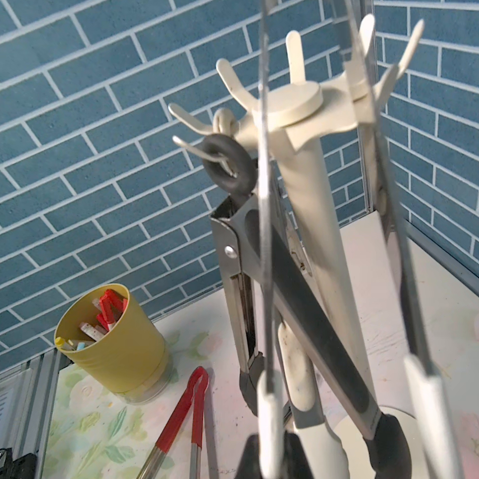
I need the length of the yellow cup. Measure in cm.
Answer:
18.9
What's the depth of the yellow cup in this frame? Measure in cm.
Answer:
48.9
